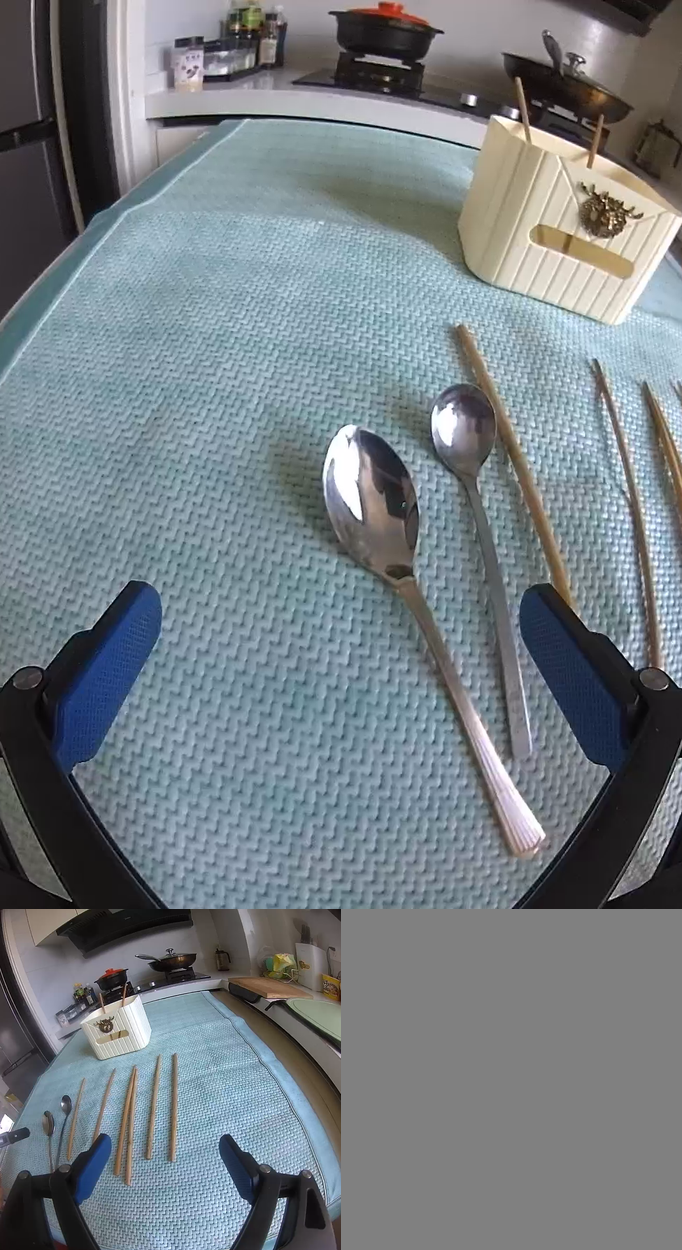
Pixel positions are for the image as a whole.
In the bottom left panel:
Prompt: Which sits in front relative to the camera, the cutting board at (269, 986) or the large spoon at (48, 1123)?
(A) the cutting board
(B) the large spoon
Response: (B)

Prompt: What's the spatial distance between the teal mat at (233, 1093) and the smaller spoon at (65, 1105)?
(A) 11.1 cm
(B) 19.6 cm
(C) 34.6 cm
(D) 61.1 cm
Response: (C)

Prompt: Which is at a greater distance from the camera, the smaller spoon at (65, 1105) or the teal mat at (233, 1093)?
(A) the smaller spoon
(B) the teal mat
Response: (A)

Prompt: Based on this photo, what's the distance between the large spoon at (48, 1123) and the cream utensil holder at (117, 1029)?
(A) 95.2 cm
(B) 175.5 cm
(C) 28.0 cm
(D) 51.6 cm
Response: (C)

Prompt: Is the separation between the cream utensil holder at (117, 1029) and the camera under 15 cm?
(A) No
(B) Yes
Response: (A)

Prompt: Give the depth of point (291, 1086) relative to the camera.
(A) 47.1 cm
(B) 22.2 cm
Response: (B)

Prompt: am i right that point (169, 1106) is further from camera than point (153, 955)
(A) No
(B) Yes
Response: (A)

